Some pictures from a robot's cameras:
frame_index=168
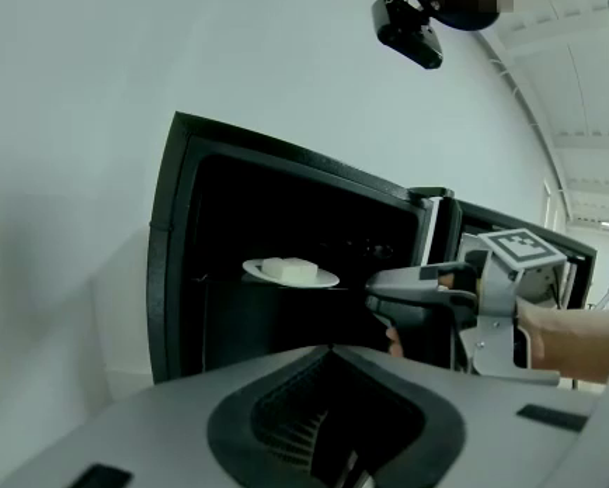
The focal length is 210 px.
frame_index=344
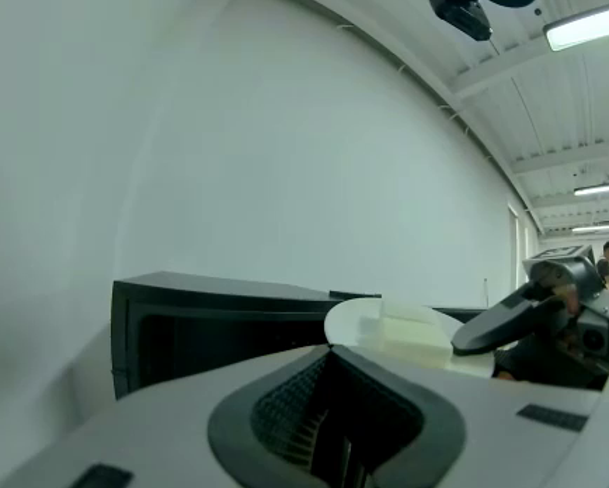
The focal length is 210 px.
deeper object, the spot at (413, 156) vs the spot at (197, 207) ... spot at (413, 156)
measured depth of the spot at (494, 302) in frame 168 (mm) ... 121
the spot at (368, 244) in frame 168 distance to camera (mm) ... 360
